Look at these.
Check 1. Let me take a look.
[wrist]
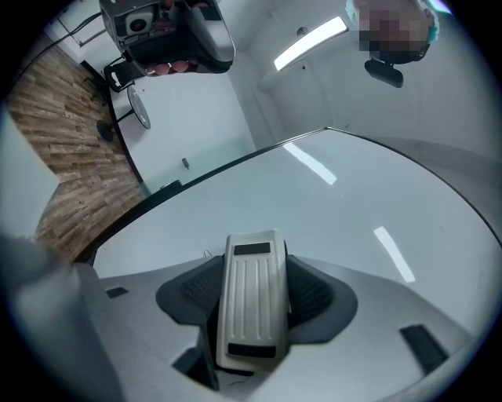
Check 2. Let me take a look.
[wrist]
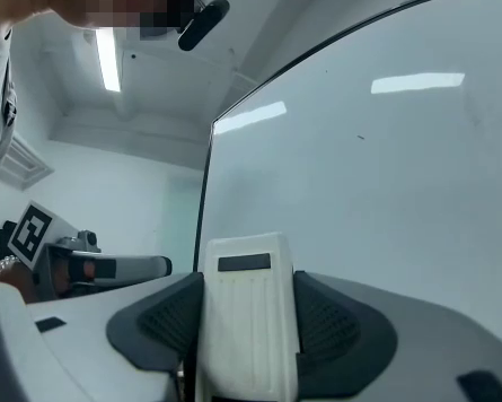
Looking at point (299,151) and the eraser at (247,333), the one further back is point (299,151).
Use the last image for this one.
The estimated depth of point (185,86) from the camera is 203.8 cm.
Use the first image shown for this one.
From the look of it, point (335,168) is 20.1 cm from the camera.
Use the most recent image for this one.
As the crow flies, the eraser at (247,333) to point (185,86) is 274.9 cm.
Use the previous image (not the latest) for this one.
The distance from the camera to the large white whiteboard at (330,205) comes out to 14.5 cm.
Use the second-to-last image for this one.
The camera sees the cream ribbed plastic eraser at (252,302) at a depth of 7.1 cm.
